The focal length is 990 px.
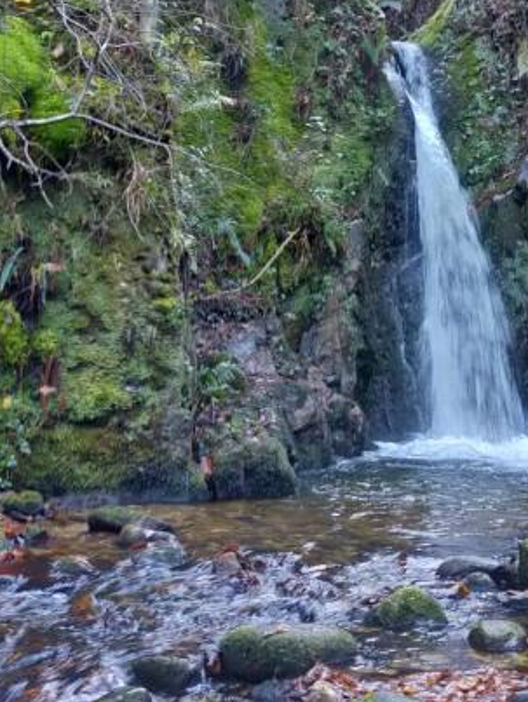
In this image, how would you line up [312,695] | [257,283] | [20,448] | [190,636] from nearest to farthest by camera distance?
[312,695] < [190,636] < [20,448] < [257,283]

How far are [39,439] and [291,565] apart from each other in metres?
1.84

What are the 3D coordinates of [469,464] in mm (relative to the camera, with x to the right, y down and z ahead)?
(1750, 939, 8616)

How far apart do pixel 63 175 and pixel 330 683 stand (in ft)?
13.1

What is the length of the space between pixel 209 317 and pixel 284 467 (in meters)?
1.38

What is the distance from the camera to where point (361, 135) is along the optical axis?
10128mm

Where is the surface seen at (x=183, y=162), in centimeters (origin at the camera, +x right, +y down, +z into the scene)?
(-67, -158, 814)

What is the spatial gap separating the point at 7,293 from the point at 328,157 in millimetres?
4317

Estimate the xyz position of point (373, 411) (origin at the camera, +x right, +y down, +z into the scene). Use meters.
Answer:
(1.07, 0.57, 9.78)

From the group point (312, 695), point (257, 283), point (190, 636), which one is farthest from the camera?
point (257, 283)

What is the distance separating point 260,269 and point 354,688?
5204 mm

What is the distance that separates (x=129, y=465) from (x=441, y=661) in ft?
9.71

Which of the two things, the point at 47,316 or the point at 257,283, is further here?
the point at 257,283

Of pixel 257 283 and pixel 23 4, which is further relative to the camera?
pixel 257 283

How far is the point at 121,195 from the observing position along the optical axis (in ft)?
22.4

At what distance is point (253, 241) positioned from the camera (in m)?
8.58

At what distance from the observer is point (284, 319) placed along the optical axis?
864 centimetres

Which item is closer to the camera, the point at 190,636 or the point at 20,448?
the point at 190,636

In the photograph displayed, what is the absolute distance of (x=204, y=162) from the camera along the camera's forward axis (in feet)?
27.6

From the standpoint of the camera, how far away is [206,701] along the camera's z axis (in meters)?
3.73

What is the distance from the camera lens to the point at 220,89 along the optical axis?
9.11 metres

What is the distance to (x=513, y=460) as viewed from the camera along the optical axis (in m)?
8.87

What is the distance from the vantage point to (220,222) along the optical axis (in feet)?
27.3
